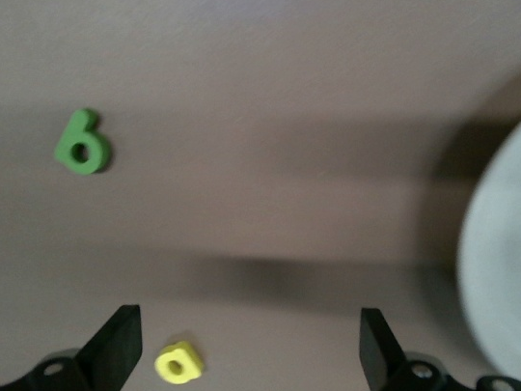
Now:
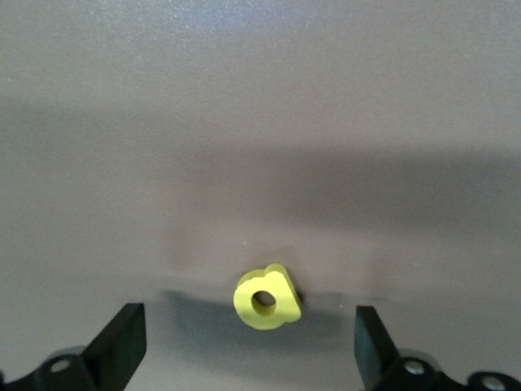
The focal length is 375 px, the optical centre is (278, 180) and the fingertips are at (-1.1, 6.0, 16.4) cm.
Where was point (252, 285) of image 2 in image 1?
[167, 356]
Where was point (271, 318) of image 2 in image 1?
[180, 376]
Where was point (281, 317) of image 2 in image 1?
[187, 376]
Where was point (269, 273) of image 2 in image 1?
[177, 349]
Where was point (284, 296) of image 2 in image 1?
[188, 364]
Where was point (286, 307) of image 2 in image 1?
[190, 370]
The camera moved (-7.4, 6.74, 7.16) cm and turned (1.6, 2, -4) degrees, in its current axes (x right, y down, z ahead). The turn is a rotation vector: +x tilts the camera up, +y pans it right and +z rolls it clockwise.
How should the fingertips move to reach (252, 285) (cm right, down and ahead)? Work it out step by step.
Same point in image 1: (167, 356)
Lens distortion: small
Without the rotation = (167, 356) rotated by (-1.6, -2, 4) degrees = (138, 362)
Parallax in x = 138 - 252 = -114 px
Pixels from centre = 138 - 278 = -140 px
Depth = (focal length · move right - pixels from centre · move ahead) / parallax = (375 · (-7.4) - (-140) · 7.16) / (-114) = (-2775 - (-1002.4)) / (-114) = -1772.6 / (-114) = 15.5 cm
Right of the camera = (x - centre x) · depth / focal length = (252 - 278) · 15.5 / 375 = -1.1 cm
Down from the camera = (y - centre y) · depth / focal length = (285 - 180) · 15.5 / 375 = 4.3 cm
Offset = (right, down, depth) - fingertips = (-1.1, 4.3, 15.5) - (-1.1, 6.0, 16.4) = (0.0, -1.7, -0.9) cm
Between the fingers? maybe
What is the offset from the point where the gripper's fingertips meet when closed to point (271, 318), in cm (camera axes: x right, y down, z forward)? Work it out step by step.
Same point in image 1: (180, 376)
Lens distortion: small
Without the rotation = (180, 376) rotated by (-1.6, -2, 4) degrees = (150, 384)
Parallax in x = 150 - 271 = -121 px
Pixels from centre = 150 - 278 = -128 px
Depth = (focal length · move right - pixels from centre · move ahead) / parallax = (375 · (-7.4) - (-128) · 7.16) / (-121) = (-2775 - (-916.48)) / (-121) = -1858.52 / (-121) = 15.4 cm
Right of the camera = (x - centre x) · depth / focal length = (271 - 278) · 15.4 / 375 = -0.3 cm
Down from the camera = (y - centre y) · depth / focal length = (318 - 180) · 15.4 / 375 = 5.7 cm
Offset = (right, down, depth) - fingertips = (-0.3, 5.7, 15.4) - (-1.1, 6.0, 16.4) = (0.8, -0.3, -1.0) cm
Between the fingers? yes
